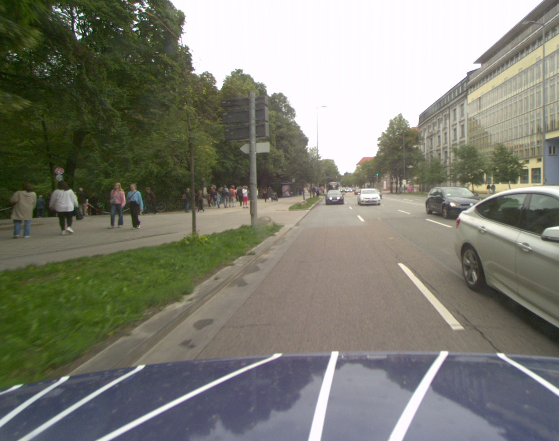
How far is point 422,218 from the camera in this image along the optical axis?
48.4 ft

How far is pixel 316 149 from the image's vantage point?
39.8 metres

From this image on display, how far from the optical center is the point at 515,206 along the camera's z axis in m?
3.65

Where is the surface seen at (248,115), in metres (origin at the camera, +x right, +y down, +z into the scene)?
(-0.99, -3.69, 11.37)

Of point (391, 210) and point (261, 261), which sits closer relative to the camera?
point (261, 261)

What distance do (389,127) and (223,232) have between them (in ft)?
234

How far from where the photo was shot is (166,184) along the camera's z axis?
25.0 metres

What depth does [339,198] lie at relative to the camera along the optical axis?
29.9 m

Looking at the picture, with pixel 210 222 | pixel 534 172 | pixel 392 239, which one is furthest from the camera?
pixel 534 172

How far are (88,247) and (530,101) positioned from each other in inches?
1872

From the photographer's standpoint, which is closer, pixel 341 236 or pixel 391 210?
pixel 341 236

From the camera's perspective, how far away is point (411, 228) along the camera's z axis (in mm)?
11779

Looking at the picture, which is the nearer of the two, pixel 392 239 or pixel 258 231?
pixel 392 239

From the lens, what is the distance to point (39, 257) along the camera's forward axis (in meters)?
8.67

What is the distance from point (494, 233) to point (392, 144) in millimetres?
76967

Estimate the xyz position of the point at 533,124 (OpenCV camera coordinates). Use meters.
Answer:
(32.36, -12.01, 35.21)

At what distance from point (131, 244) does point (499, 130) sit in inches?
2031

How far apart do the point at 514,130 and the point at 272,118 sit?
34617 mm

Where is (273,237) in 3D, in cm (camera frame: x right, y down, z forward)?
(-8, 52, 1090)

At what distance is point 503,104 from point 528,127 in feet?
22.8

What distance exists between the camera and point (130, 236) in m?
12.0

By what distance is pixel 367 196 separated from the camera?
2710 centimetres

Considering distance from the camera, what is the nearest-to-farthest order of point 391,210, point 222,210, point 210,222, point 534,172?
point 210,222
point 391,210
point 222,210
point 534,172
